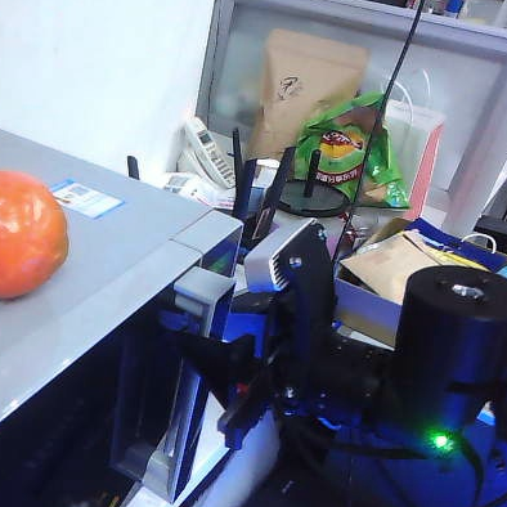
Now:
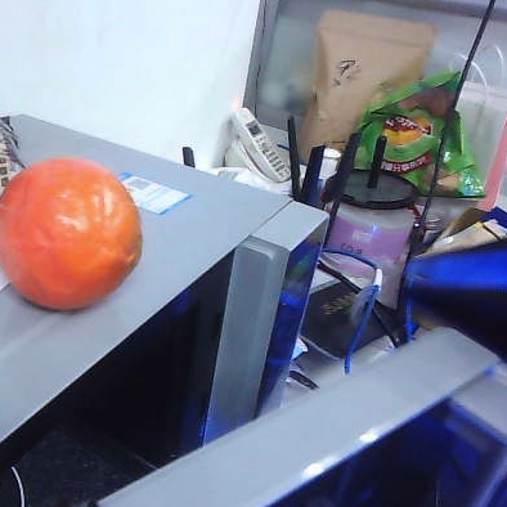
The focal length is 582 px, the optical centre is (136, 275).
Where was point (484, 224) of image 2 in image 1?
[405, 233]
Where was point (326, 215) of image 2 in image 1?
[240, 223]
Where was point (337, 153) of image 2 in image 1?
[278, 164]
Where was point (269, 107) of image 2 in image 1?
[221, 117]
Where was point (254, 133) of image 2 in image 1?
[204, 141]
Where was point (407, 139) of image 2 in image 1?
[341, 153]
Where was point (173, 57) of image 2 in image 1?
[126, 69]
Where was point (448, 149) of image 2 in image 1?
[376, 164]
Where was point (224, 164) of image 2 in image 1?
[177, 169]
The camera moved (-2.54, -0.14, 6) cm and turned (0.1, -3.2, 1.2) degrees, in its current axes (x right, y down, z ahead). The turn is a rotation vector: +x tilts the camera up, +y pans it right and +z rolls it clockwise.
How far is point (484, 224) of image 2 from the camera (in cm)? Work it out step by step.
Match in image 1: (405, 233)
Lens distortion: small
With the camera's turn undone = (405, 233) rotated by (-0.1, 3.2, -1.2) degrees = (445, 227)
Disparity in x = 445 - 484 = -39 px
Pixels from centre = 445 - 136 = 309 px
Depth = (focal length * move right - pixels from centre * move ahead) / disparity = (582 * (-2.54) - 309 * 6) / (-39) = (-1478.28 - 1854) / (-39) = -3332.28 / (-39) = 85.4 cm
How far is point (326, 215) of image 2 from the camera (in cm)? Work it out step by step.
Match in image 1: (240, 223)
Lens distortion: small
With the camera's turn undone = (240, 223) rotated by (-0.1, 3.2, -1.2) degrees = (273, 221)
Disparity in x = 273 - 326 = -53 px
Pixels from centre = 273 - 136 = 137 px
Depth = (focal length * move right - pixels from centre * move ahead) / disparity = (582 * (-2.54) - 137 * 6) / (-53) = (-1478.28 - 822) / (-53) = -2300.28 / (-53) = 43.4 cm
